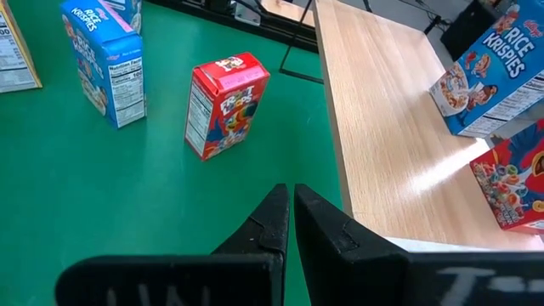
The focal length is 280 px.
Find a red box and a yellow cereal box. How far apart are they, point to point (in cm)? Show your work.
Red box: pixel (229, 80), depth ≈ 27.0 cm
Yellow cereal box: pixel (19, 79), depth ≈ 31.4 cm
Offset in the image plane ≈ 24.8 cm
Depth offset = 31.4 - 27.0 = 4.4 cm
Total distance = sqrt(offset in the image plane^2 + depth offset^2) = sqrt(24.8^2 + 4.4^2) = 25.2 cm
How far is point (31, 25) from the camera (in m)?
0.387
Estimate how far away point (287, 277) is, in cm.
30.4
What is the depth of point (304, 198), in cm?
9.0
